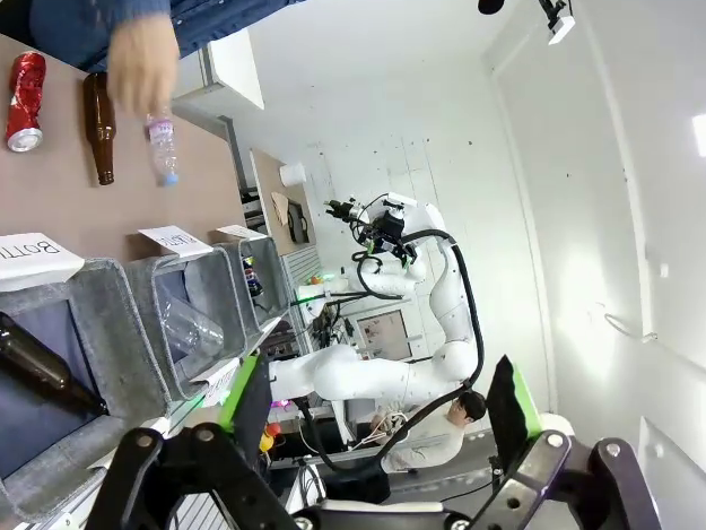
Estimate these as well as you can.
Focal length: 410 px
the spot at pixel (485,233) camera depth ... 113.1in
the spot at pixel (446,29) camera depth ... 94.2in
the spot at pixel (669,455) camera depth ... 62.1in
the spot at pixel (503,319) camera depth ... 116.8in
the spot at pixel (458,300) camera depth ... 41.0in
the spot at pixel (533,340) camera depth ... 117.6in
